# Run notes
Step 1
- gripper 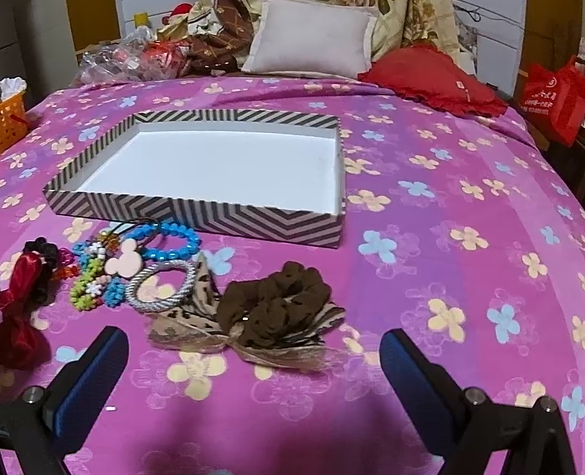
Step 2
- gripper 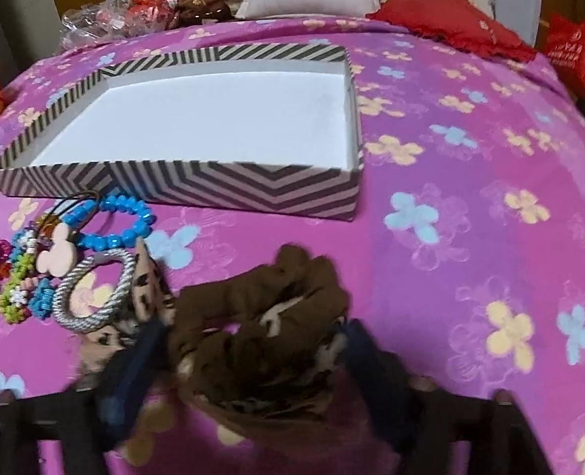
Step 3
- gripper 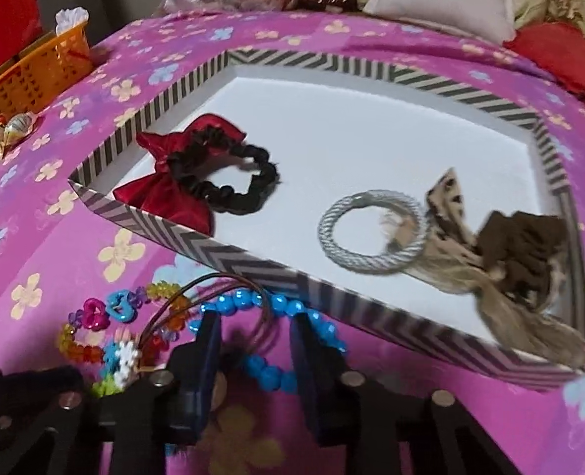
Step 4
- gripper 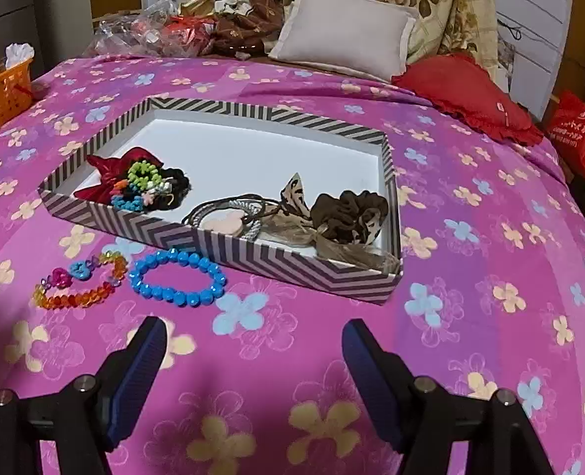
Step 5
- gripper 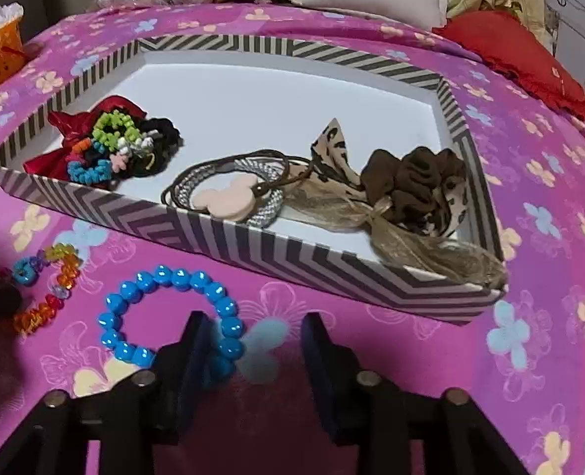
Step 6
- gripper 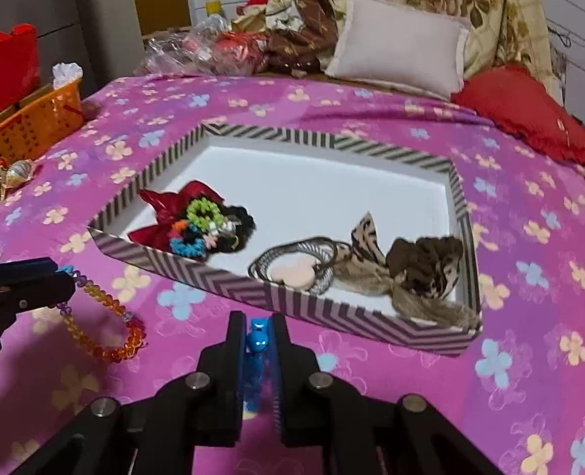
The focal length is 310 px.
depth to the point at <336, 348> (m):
0.195
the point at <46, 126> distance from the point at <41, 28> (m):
0.922
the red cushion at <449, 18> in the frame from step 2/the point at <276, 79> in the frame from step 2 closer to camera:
point at <276, 79> in the frame from step 2
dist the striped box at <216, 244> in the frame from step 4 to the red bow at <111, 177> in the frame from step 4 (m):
0.143
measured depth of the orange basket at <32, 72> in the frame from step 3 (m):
0.345
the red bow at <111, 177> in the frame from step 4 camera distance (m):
0.251
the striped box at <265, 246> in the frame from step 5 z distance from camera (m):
0.118
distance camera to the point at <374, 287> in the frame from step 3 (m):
0.149
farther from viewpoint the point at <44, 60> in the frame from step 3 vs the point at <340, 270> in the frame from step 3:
point at <44, 60> in the frame from step 3
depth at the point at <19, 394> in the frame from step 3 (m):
0.077
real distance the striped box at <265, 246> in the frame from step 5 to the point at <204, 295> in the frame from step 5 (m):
0.039
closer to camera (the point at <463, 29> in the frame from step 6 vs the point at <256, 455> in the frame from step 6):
point at <256, 455> in the frame from step 6
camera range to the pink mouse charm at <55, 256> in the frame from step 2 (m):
0.143
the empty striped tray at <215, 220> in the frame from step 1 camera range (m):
0.252
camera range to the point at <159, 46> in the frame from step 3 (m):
0.473
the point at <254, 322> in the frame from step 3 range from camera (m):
0.143
